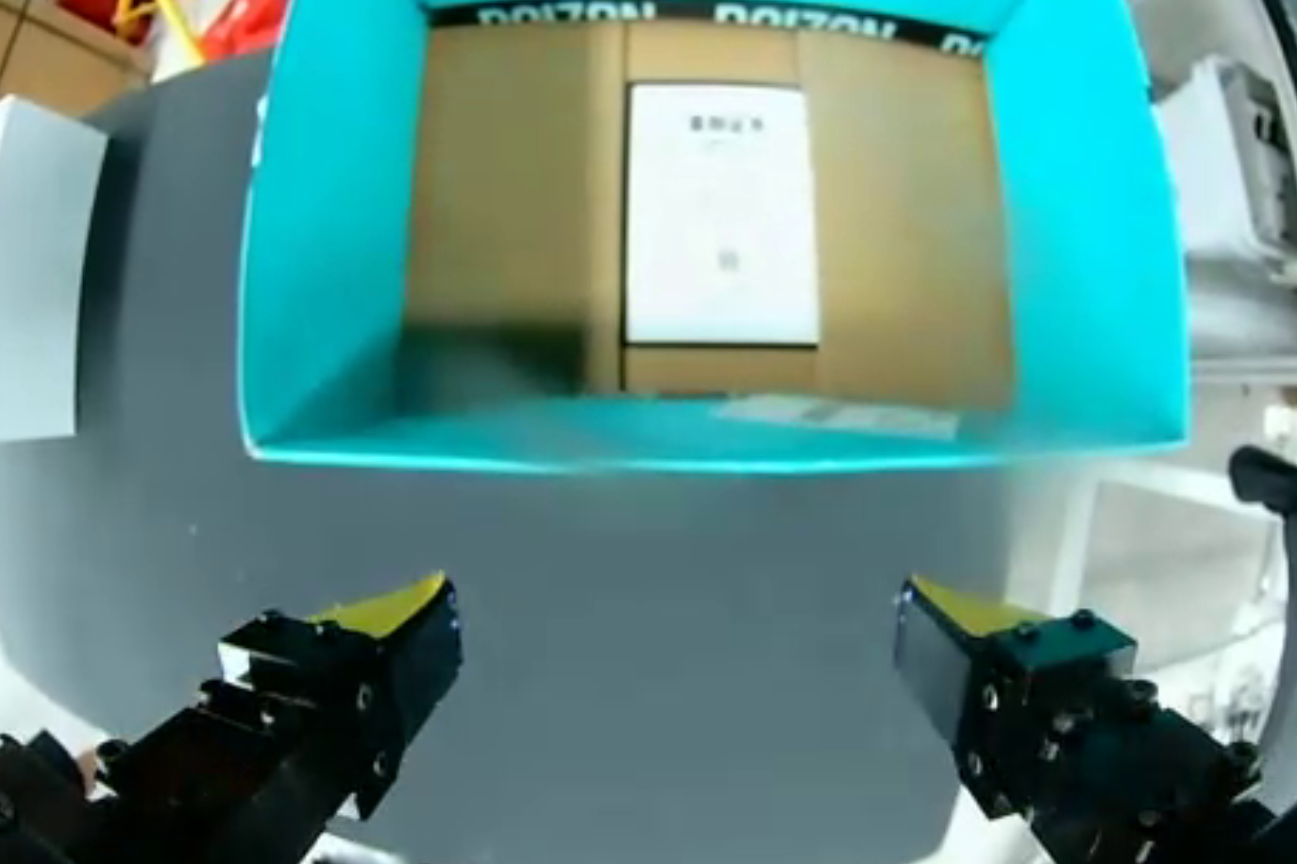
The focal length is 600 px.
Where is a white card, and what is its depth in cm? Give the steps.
Location: (723, 273)
Endpoints: (627, 215), (814, 215)
Size in the image = 814 - 627 = 187 px
True size ≈ 11.1 cm
Distance = focal length * true size / size in the image = 600 * 11.1 / 187 = 35.6 cm
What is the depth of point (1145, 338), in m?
0.226
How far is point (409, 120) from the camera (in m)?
0.330
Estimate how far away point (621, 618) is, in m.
0.348
